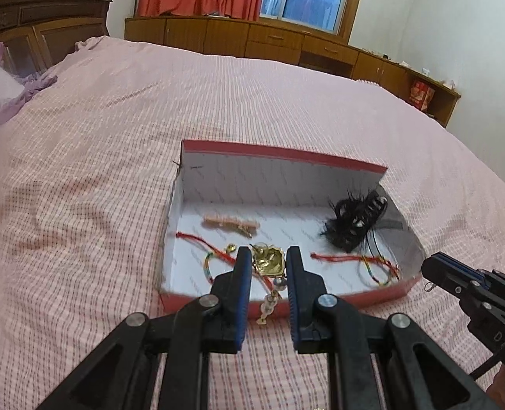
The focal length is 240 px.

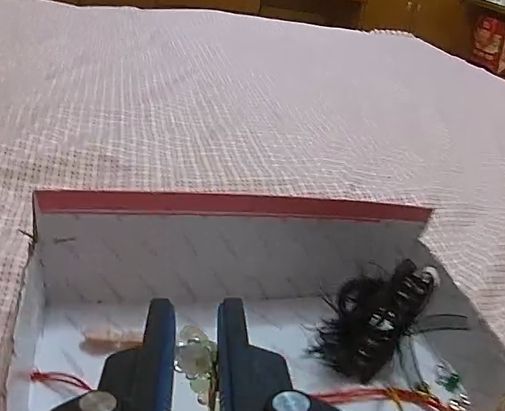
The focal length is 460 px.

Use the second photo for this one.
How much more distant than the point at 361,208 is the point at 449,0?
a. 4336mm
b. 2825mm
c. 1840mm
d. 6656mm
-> c.
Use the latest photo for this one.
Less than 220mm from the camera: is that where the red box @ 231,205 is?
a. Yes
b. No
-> b.
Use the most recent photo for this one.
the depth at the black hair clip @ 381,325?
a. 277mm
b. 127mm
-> a.
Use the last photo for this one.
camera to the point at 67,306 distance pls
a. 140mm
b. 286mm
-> b.
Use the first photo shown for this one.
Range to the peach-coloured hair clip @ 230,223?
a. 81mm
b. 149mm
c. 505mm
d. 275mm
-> d.
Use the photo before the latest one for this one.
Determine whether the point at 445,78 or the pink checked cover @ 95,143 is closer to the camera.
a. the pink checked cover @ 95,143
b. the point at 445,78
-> a.
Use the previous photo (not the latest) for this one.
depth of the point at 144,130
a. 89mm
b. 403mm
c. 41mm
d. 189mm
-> b.
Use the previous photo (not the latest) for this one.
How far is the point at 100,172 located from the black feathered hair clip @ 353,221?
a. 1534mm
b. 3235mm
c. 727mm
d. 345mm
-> d.
